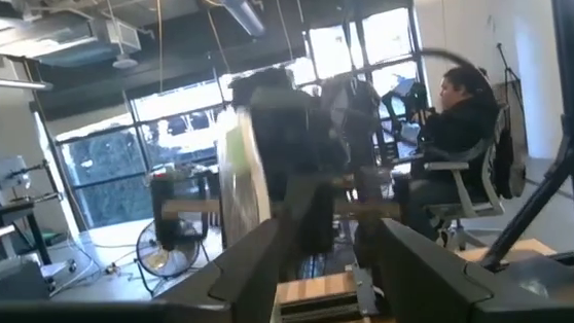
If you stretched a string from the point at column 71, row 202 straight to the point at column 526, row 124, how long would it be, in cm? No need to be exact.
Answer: about 644cm
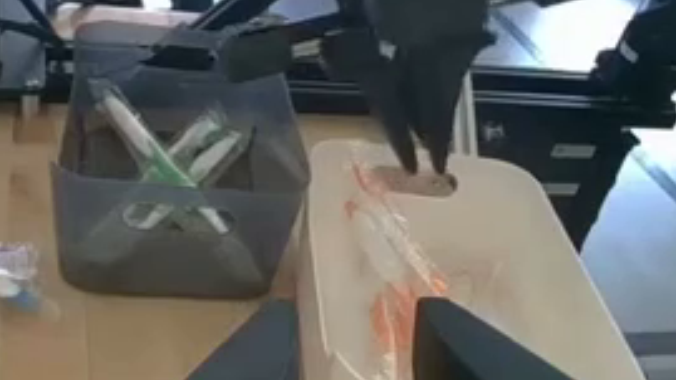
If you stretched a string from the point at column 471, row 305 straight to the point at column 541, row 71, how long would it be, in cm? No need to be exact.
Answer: about 36cm
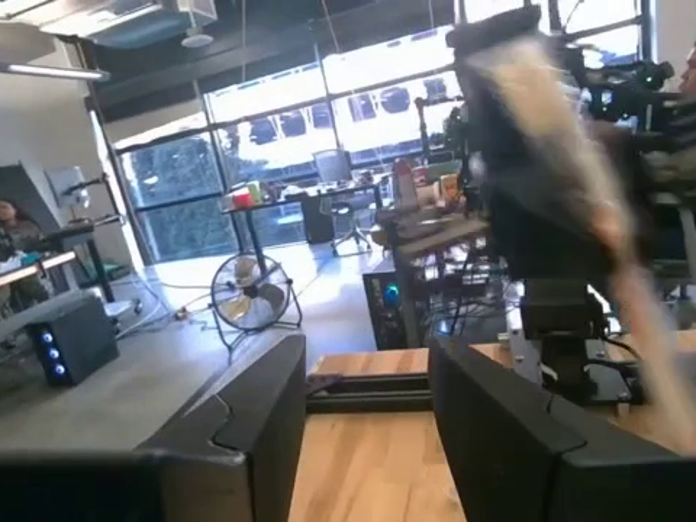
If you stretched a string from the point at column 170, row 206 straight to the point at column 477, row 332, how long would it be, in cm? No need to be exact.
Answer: about 396cm
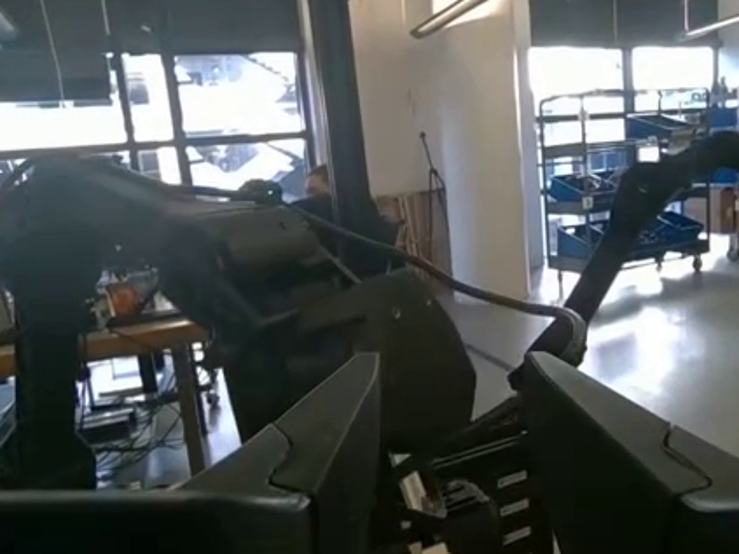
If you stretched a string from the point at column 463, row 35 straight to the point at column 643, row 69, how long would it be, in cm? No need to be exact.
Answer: about 197cm
